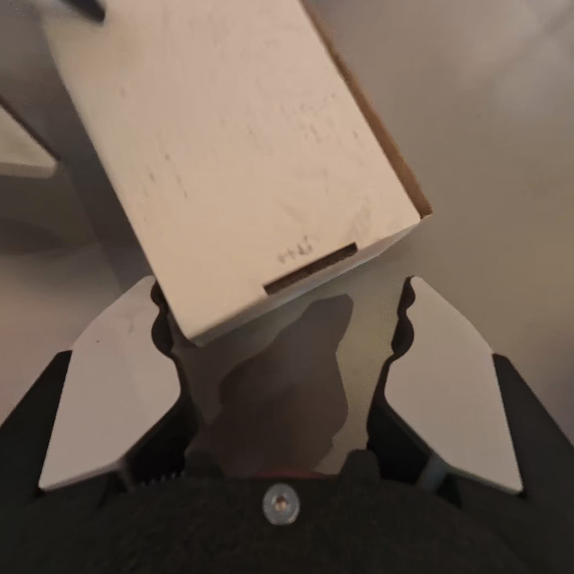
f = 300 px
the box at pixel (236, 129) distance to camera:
11.7 cm
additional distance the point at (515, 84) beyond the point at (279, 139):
11.4 cm
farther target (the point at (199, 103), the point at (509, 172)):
The point at (509, 172)
